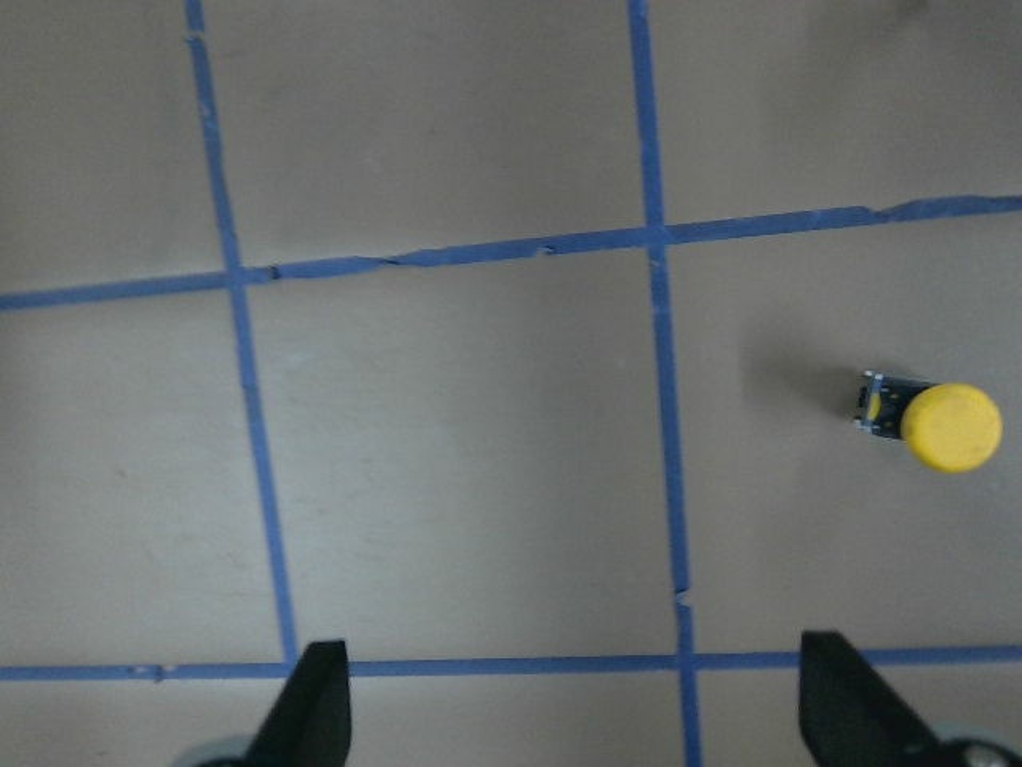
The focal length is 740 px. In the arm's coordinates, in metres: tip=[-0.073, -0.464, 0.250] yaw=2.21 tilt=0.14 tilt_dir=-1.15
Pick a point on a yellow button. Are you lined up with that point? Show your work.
Yellow button: pixel (952, 427)
Going straight down, the gripper lands at: (600, 449)
Offset right in the picture ≈ 0.150 m
Offset up in the picture ≈ 0.023 m
Picture right, in the arm's axes = (cos(yaw), sin(yaw)) = (cos(2.21), sin(2.21)) = (-0.597, 0.803)
Picture up, in the arm's axes = (-sin(yaw), cos(yaw)) = (-0.803, -0.597)
Move = offset right × picture right + offset up × picture up = 0.150 × (-0.597, 0.803) + 0.023 × (-0.803, -0.597) = (-0.108, 0.107) m
Goal = tip + move = (-0.073, -0.464) + (-0.108, 0.107) = (-0.181, -0.357) m
Distance to move = √((-0.108)² + 0.107²) = 0.152 m
Lined up (within 0.02 m)? 0.152 ≥ 0.02, so no
